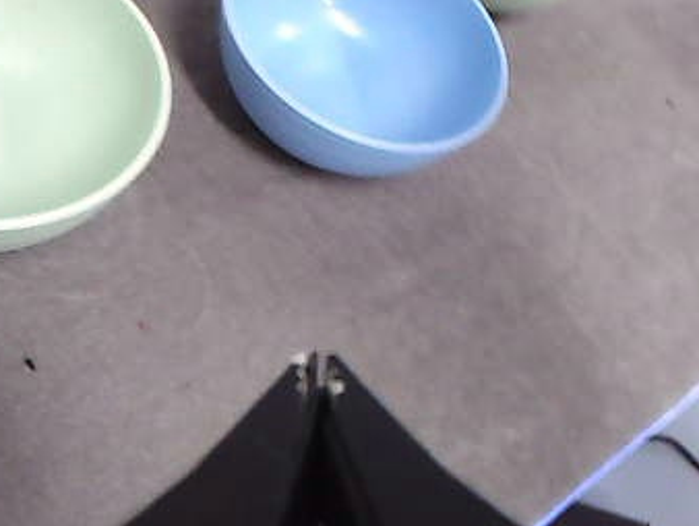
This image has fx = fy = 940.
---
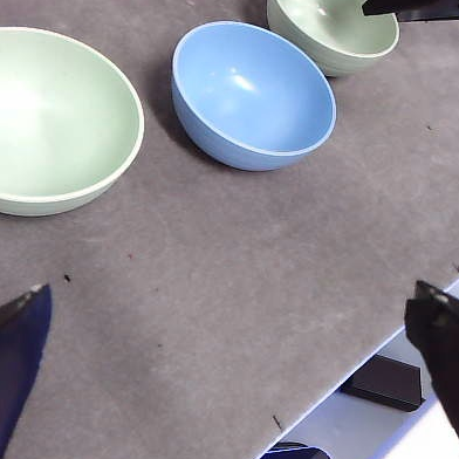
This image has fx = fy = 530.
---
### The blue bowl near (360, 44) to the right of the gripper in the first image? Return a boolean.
True

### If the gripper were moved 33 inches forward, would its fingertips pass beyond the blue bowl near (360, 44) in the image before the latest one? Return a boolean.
True

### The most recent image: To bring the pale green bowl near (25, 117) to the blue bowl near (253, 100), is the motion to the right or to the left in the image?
right

